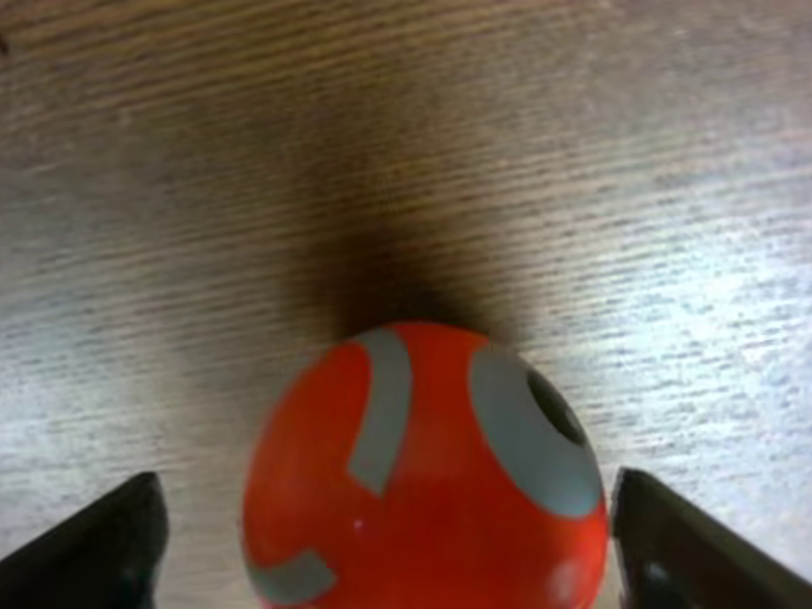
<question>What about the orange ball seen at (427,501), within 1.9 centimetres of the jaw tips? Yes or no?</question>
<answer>no</answer>
